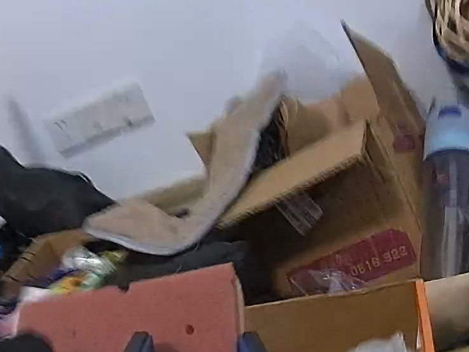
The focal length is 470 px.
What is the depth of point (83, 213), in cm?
84.1
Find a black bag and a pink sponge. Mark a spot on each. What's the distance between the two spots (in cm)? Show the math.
Black bag: at (36, 200), depth ~ 84.2 cm
Pink sponge: at (191, 314), depth ~ 15.1 cm
Difference across the image ~ 30.8 cm
Depth difference = 84.2 - 15.1 = 69.1 cm
Distance = sqrt(difference across the image**2 + depth difference**2) = sqrt(30.8**2 + 69.1**2) = 75.7 cm
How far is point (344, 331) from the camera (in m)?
0.35
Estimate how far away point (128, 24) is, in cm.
85.6
